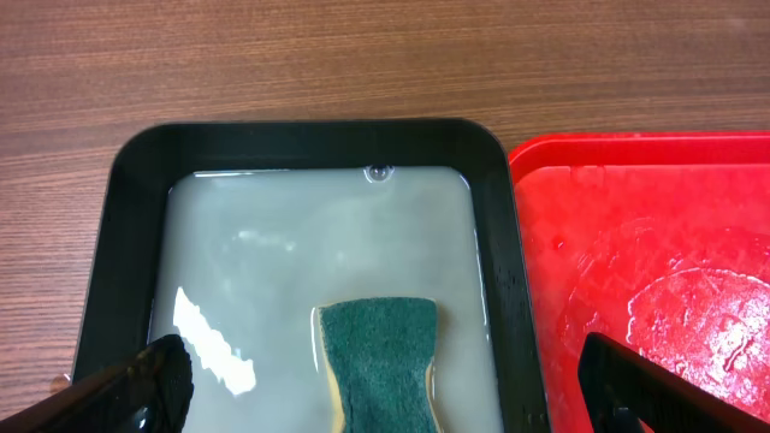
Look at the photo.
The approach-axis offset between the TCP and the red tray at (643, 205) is 138 millimetres.
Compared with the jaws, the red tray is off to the right.
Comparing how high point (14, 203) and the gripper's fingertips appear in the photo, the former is higher.
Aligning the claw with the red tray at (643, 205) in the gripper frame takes 152 millimetres right and 22 millimetres down.
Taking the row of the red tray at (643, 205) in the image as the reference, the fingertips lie below it.
